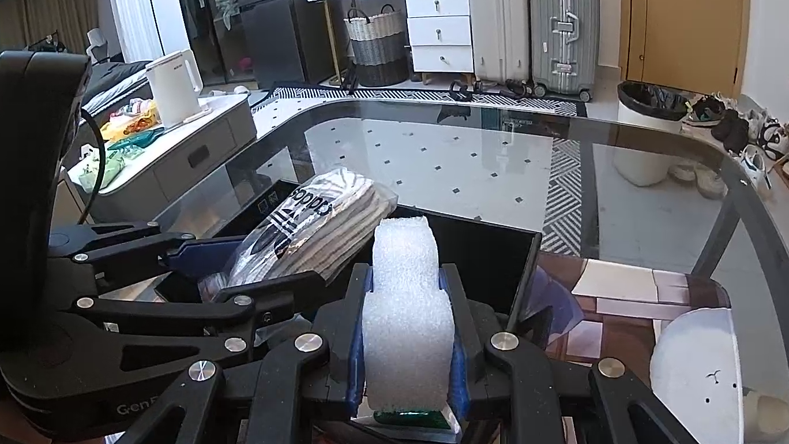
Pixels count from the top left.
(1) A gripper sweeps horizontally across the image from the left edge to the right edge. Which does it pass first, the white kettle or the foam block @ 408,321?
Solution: the white kettle
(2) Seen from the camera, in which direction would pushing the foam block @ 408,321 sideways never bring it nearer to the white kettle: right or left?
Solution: right
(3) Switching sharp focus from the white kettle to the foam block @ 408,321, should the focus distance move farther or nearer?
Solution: nearer
